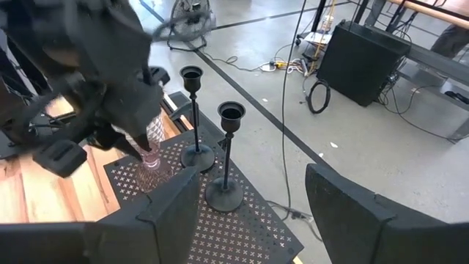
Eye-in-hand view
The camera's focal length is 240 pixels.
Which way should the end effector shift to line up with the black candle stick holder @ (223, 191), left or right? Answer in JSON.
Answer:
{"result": "left"}
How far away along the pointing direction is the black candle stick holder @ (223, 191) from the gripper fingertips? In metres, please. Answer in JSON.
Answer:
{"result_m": 0.262}
